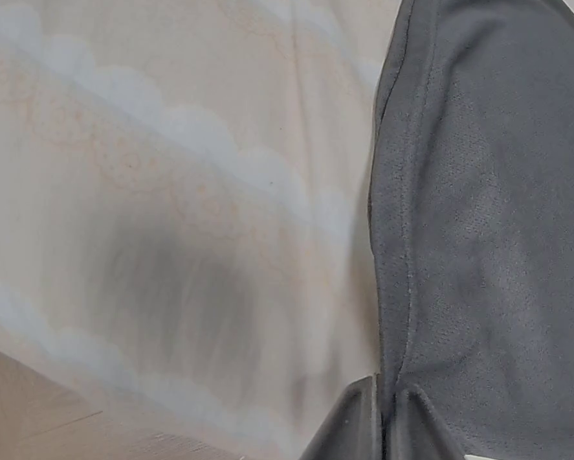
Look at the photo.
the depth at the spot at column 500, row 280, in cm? 12.1
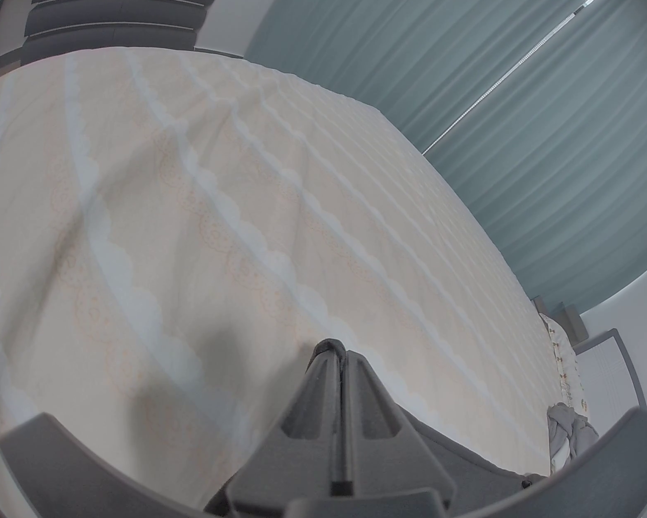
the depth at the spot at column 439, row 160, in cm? 105.1
